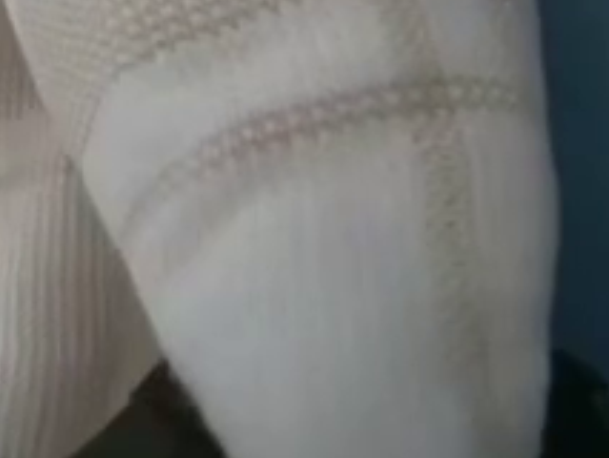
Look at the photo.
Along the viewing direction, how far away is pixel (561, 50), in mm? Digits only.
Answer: 121
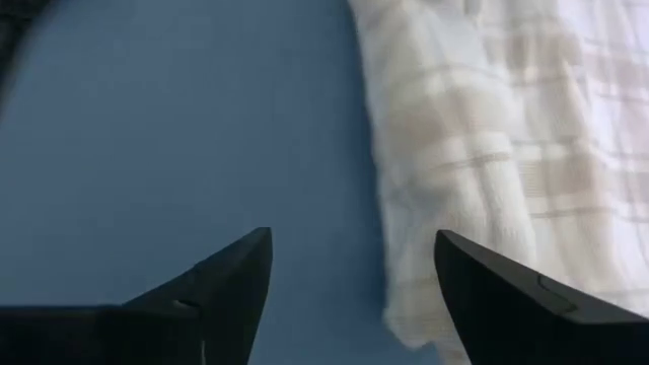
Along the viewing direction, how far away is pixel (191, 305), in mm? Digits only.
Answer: 58
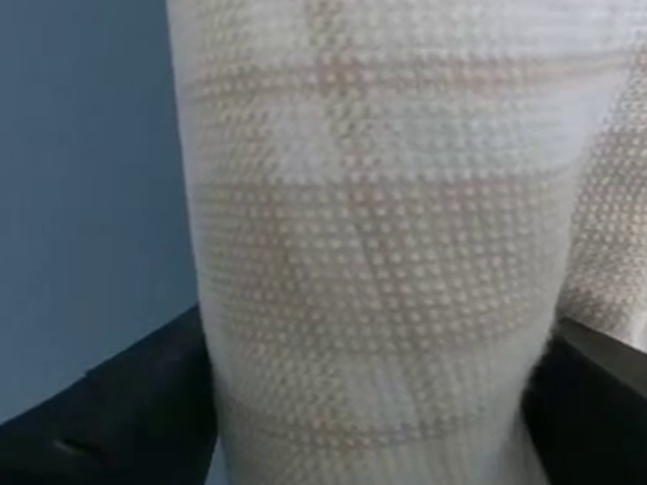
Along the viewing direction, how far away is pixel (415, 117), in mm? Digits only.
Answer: 70
